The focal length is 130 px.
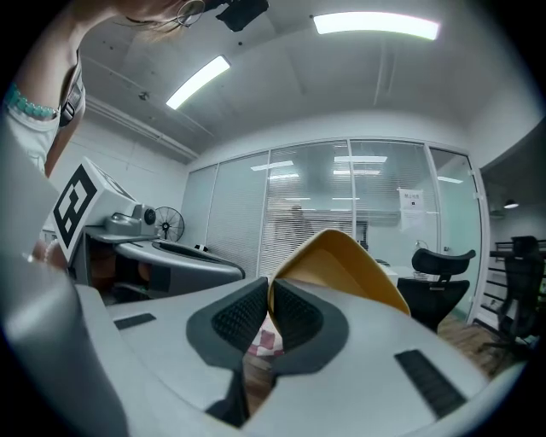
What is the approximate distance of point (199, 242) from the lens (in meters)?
2.130

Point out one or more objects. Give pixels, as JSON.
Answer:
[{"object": "container", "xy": [343, 269]}]

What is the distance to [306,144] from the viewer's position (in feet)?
5.120

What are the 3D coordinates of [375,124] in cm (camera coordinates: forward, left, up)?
(117.9, -131.3, 118.5)

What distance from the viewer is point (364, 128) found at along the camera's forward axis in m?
1.243

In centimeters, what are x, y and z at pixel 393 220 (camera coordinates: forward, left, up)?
(102.9, -122.2, -4.6)

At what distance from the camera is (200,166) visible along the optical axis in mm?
2519

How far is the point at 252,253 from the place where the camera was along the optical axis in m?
1.649

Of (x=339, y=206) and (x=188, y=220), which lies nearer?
(x=339, y=206)

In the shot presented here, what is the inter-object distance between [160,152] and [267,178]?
2630mm

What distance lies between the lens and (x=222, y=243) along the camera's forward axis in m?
1.894

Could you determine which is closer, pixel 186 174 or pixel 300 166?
pixel 300 166

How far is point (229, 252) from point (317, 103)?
8.723 feet

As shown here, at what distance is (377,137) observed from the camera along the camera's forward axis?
1146 millimetres

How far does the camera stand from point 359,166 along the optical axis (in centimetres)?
124.5

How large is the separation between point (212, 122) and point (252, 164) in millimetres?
1742

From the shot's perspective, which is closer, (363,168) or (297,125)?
(363,168)

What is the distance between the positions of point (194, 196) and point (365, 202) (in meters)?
2.883
